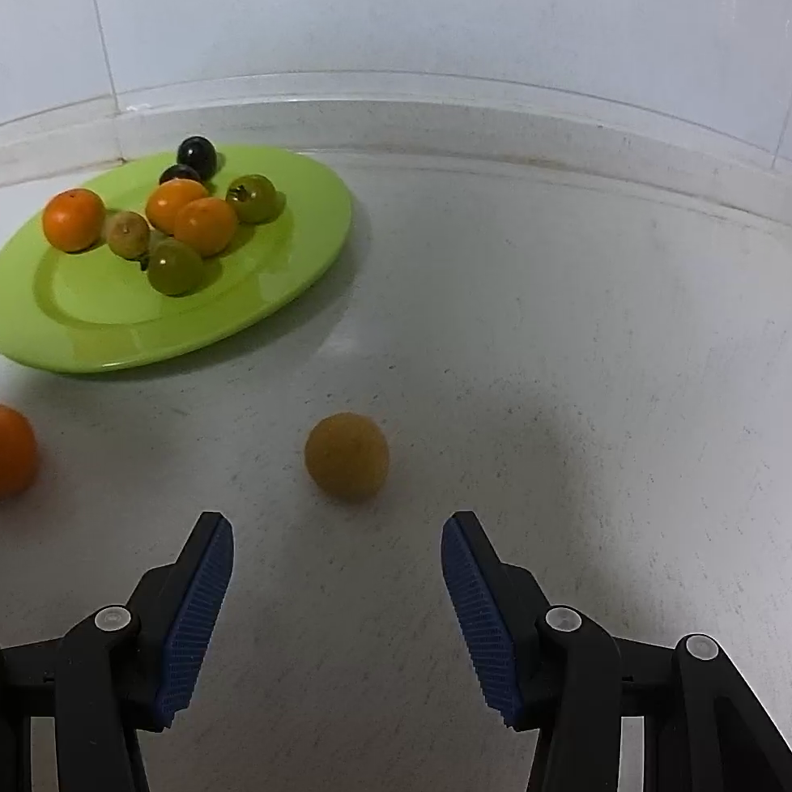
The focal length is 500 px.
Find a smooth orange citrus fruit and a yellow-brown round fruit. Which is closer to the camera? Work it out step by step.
Smooth orange citrus fruit: pixel (206, 224), depth ≈ 23.4 cm
Yellow-brown round fruit: pixel (345, 454), depth ≈ 15.1 cm
Depths: 15.1 < 23.4
Closer: yellow-brown round fruit
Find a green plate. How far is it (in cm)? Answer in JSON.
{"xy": [57, 312], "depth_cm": 22.6}
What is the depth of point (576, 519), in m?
0.153
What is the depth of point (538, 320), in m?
0.219
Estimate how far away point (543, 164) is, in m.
0.330
